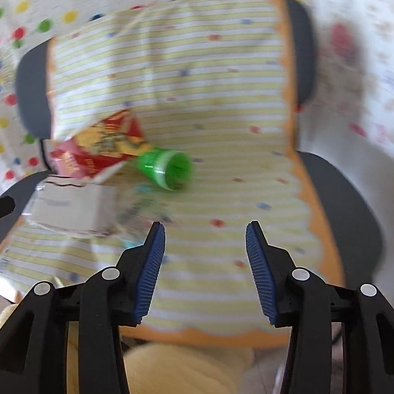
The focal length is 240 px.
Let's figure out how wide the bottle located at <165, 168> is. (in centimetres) I'd put it at 8.8 cm.
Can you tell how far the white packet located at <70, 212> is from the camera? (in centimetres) Roughly 34.5 cm from the viewpoint.
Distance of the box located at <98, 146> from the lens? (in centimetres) Around 39.9 cm.
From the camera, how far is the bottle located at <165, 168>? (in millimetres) Roughly 371 mm.
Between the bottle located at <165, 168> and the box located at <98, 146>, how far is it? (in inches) About 5.5 in apart.
